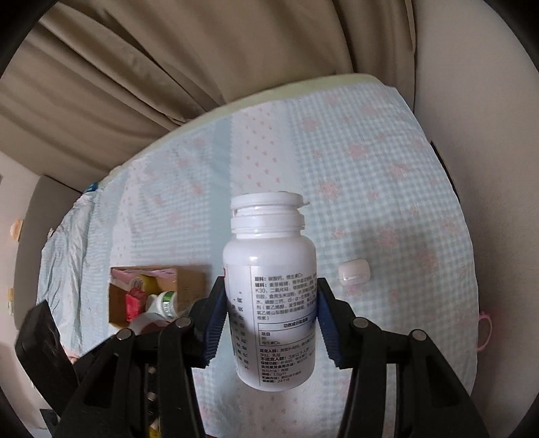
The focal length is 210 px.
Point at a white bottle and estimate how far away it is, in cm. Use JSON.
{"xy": [270, 262], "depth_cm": 8.5}
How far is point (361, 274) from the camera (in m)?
0.317
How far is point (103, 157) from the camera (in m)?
0.772
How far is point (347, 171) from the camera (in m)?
0.388
